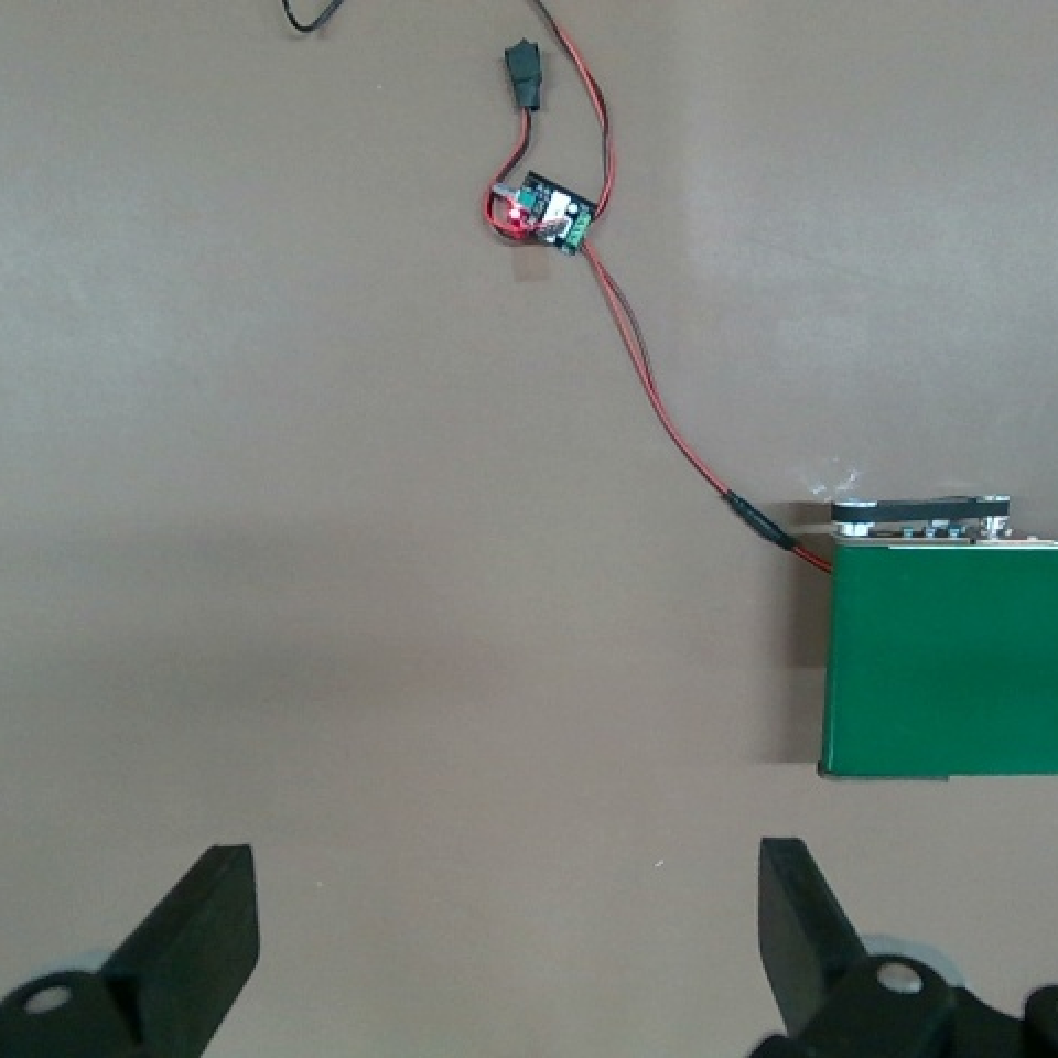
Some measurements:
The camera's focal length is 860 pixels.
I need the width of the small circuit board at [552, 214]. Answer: about 35 mm
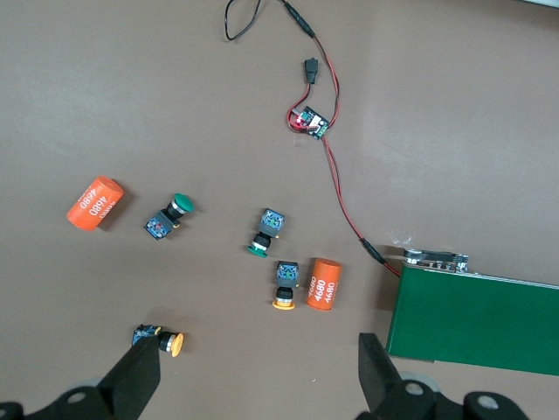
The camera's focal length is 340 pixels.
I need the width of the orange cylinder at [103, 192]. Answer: about 45 mm
